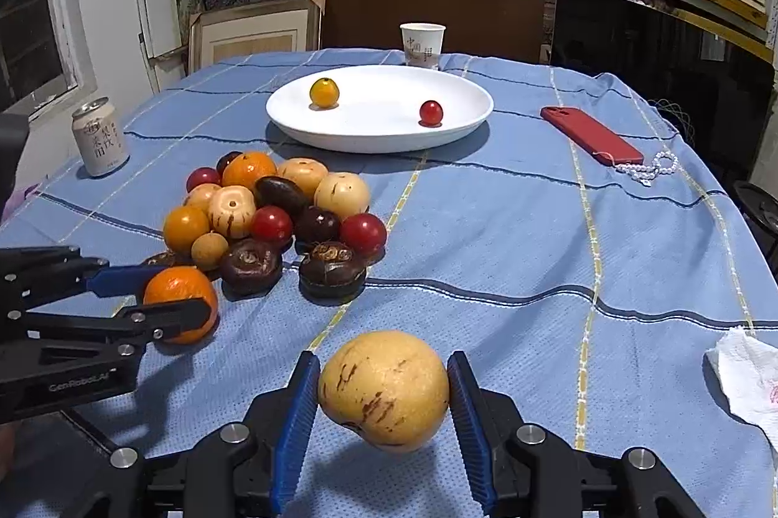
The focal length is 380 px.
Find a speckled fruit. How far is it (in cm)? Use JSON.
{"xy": [383, 386], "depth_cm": 10.5}
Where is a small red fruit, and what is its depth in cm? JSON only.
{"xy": [273, 226], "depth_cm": 25.5}
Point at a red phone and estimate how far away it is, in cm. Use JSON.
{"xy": [598, 139], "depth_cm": 39.2}
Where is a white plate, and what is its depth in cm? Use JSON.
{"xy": [376, 114], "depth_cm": 43.2}
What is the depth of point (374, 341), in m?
0.118
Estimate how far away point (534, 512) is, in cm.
5.5
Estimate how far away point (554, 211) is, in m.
0.297
